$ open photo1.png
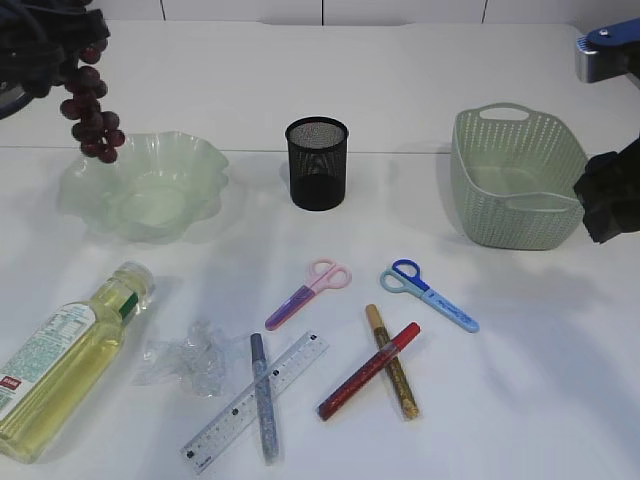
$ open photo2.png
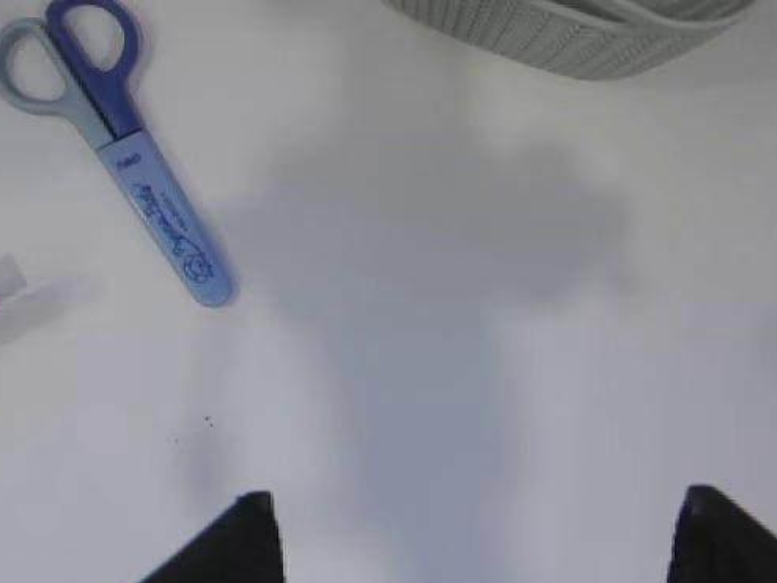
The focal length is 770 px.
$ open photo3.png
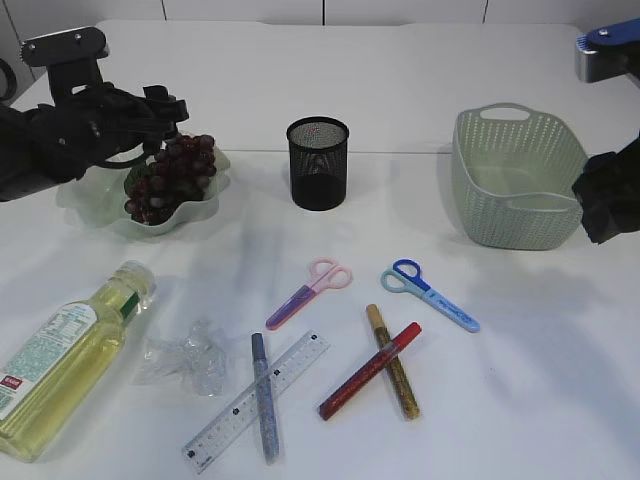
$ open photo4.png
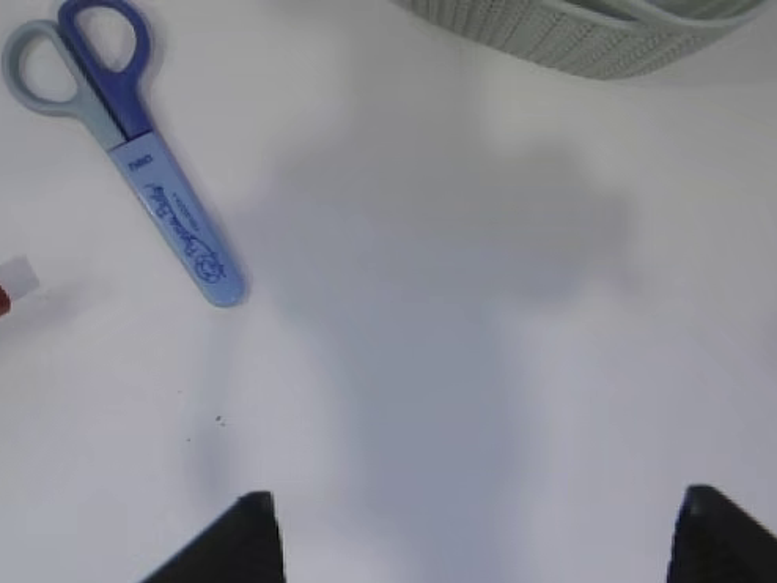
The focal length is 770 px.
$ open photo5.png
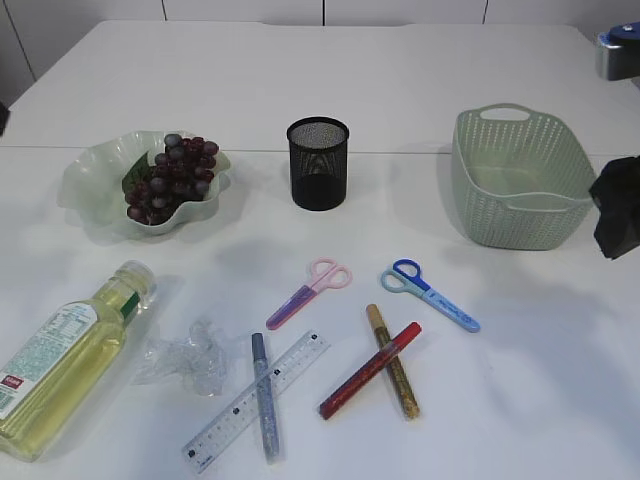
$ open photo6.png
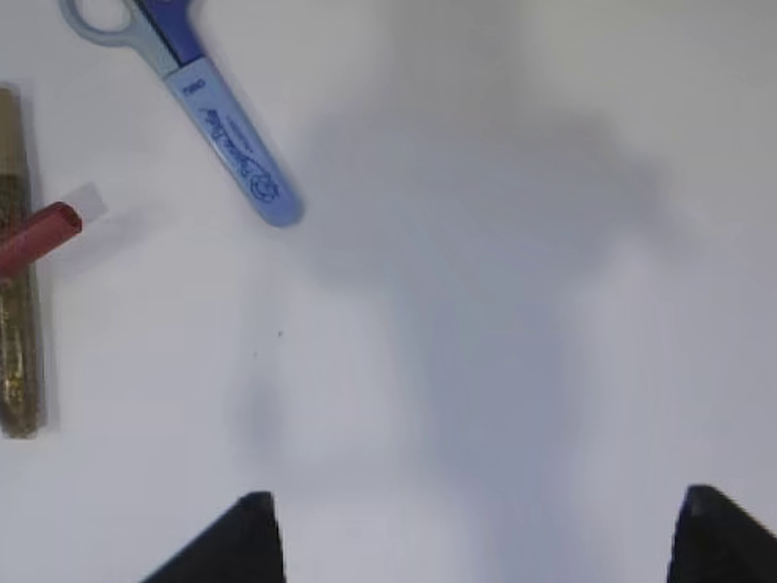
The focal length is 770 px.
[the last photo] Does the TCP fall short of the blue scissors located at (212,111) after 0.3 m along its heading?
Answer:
no
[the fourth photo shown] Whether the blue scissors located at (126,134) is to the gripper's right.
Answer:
no
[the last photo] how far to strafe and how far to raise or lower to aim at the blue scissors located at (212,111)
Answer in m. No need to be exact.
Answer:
left: 0.10 m, up: 0.03 m
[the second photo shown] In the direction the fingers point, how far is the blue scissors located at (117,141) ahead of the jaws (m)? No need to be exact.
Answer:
0.19 m
